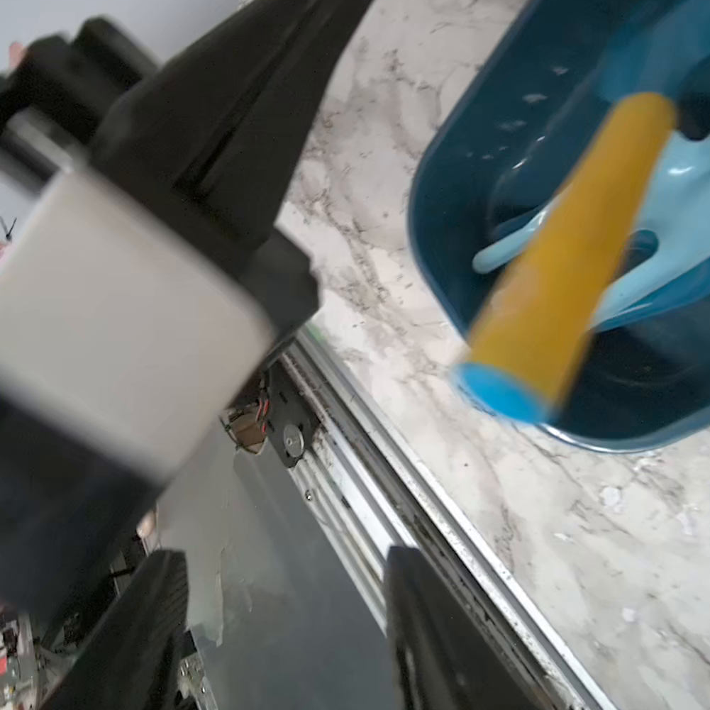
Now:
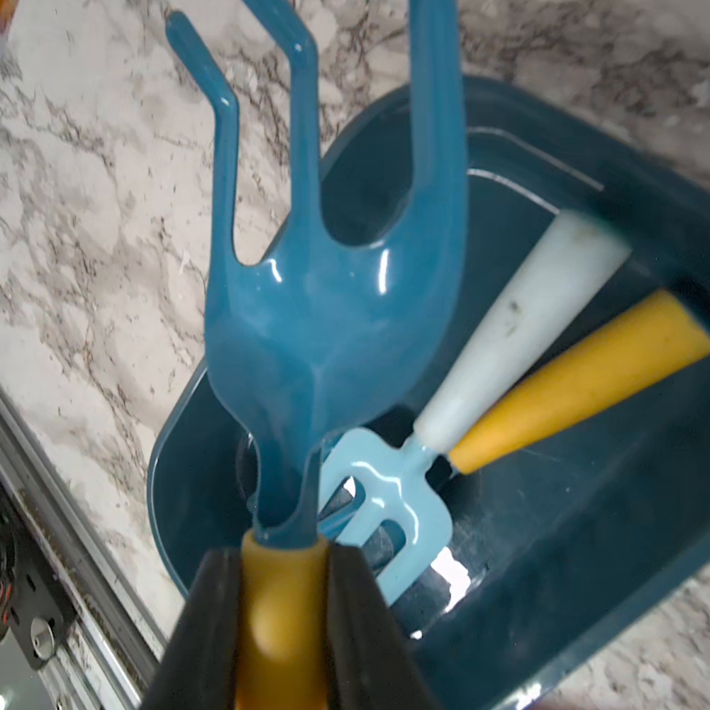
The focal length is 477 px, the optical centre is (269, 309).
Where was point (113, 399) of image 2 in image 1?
[349, 233]
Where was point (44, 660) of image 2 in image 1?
[295, 459]
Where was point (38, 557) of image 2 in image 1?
[287, 379]
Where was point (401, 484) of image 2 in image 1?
[665, 215]
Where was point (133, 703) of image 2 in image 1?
[371, 491]
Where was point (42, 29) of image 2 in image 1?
out of view
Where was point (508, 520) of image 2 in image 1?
out of view
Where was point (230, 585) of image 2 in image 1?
on the gripper
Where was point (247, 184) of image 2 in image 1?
out of view
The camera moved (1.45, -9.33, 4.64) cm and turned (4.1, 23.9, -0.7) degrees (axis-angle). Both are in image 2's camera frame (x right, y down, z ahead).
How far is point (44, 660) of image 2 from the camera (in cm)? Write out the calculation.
Same point in image 1: (295, 459)
Lens distortion: small, but non-square pixels can throw off triangulation
Depth by eye ≈ 38.3 cm
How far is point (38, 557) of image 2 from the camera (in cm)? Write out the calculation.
Same point in image 1: (287, 379)
Lens distortion: small, but non-square pixels can throw off triangulation
Depth by eye ≈ 39.6 cm
